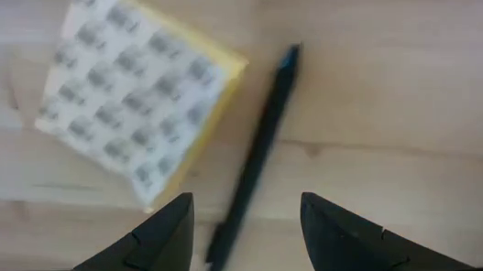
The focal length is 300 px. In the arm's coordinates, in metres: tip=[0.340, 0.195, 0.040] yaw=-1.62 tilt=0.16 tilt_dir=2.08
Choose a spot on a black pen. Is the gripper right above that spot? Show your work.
Black pen: pixel (255, 160)
Spot straight below the gripper: (259, 154)
Gap right in the image ≈ -0.003 m
Gap up in the image ≈ -0.004 m
Image right, in the arm's axes = (cos(yaw), sin(yaw)) = (cos(-1.62), sin(-1.62)) = (-0.049, -0.999)
Image up, in the arm's axes = (-sin(yaw), cos(yaw)) = (0.999, -0.049)
Move = gap right × image right + gap up × image up = -0.003 × (-0.049, -0.999) + (-0.004) × (0.999, -0.049) = (-0.004, 0.003) m
Target = tip + move = (0.340, 0.195) + (-0.004, 0.003) = (0.336, 0.198) m
Distance to move = √((-0.004)² + 0.003²) = 0.005 m
Lined up (within 0.02 m)? 0.005 < 0.02, so yes
